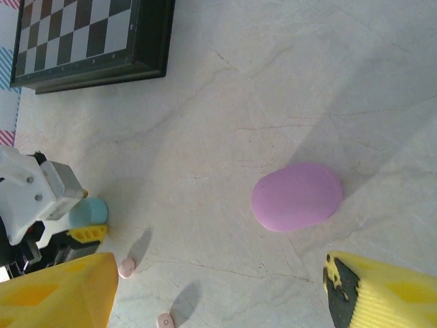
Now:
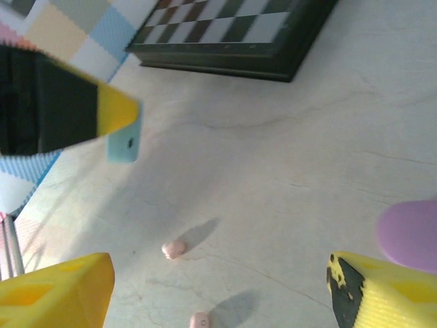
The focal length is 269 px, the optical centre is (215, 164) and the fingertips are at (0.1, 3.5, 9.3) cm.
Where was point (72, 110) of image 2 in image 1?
out of view
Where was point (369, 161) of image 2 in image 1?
[242, 137]
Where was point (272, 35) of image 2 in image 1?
[126, 39]
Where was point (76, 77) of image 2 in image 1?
out of view
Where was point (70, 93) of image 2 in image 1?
out of view
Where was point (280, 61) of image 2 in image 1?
[144, 61]
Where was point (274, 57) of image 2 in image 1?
[134, 62]
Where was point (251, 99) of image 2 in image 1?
[139, 103]
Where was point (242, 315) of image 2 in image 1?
[192, 303]
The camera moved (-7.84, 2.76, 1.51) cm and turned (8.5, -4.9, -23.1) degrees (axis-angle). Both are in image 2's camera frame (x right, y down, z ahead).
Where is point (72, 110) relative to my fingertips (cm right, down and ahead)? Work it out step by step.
In image 1: out of view, so can't triangulate
Depth by eye ≈ 16.3 cm
Right of the camera = (x − centre x) × depth ÷ focal length = (72 − 215) × 16.3 ÷ 269 = -8.7 cm
Down from the camera = (y − centre y) × depth ÷ focal length = (110 − 164) × 16.3 ÷ 269 = -3.3 cm
Offset = (right, down, depth) − fingertips = (-8.7, -3.3, 16.3) − (0.1, 3.5, 9.3) = (-8.8, -6.8, 7.0) cm
If I closed now, would that point be between the fingertips? no
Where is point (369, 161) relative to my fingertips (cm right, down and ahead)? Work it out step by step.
In image 1: (242, 137)
Lens distortion: small
Without the rotation = (242, 137) rotated by (-8.5, 4.9, 23.1) degrees = (265, 193)
Parallax in x = 265 − 369 = -104 px
Pixels from centre = 265 − 215 = 50 px
Depth = (focal length × move right − pixels from centre × move ahead) ÷ parallax = (269 × (-7.84) − 50 × 1.51) ÷ (-104) = (-2108.96 − 75.5) ÷ (-104) = -2184.46 ÷ (-104) = 21.0 cm
Right of the camera = (x − centre x) × depth ÷ focal length = (369 − 215) × 21.0 ÷ 269 = 12.0 cm
Down from the camera = (y − centre y) × depth ÷ focal length = (161 − 164) × 21.0 ÷ 269 = -0.2 cm
Offset = (right, down, depth) − fingertips = (12.0, -0.2, 21.0) − (0.1, 3.5, 9.3) = (11.9, -3.7, 11.7) cm
If I closed now, would that point be between the fingertips? no
